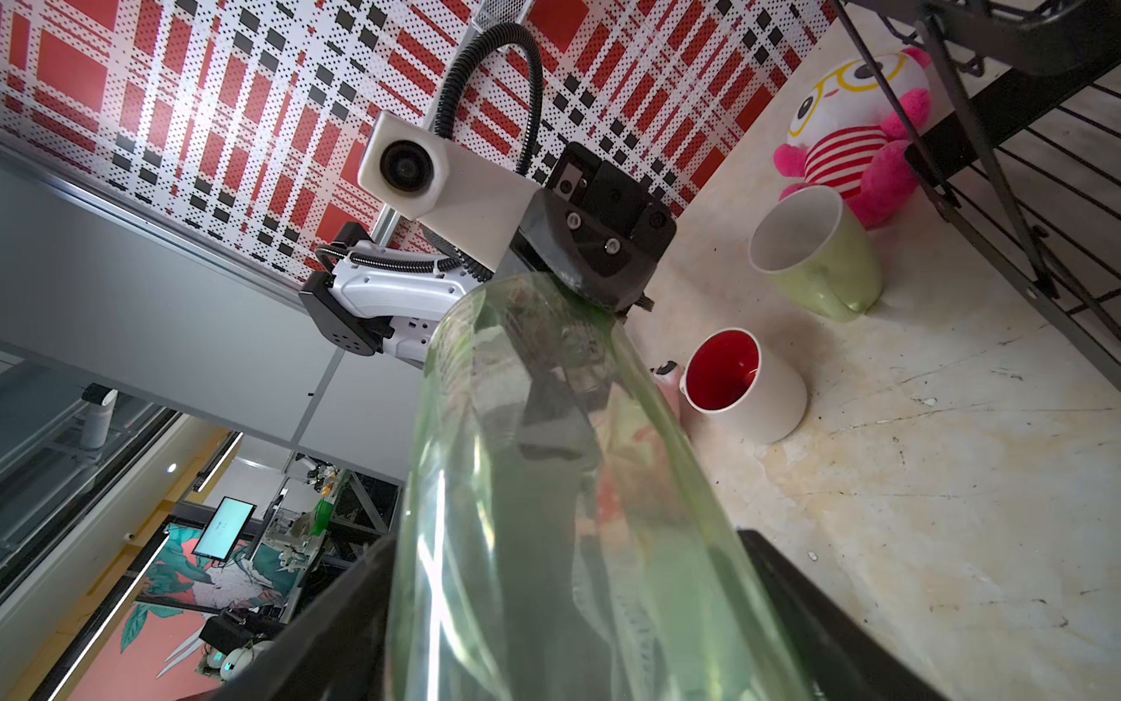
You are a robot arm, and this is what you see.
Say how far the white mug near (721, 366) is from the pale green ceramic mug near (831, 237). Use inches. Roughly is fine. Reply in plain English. Straight-line distance, the white mug near (721, 366) to the pale green ceramic mug near (831, 237): 6 inches.
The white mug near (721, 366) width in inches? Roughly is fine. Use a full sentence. The white mug near (721, 366) is approximately 3 inches in width.
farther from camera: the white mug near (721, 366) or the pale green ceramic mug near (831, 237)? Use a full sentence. Comparing the white mug near (721, 366) with the pale green ceramic mug near (831, 237), the object at greater depth is the white mug.
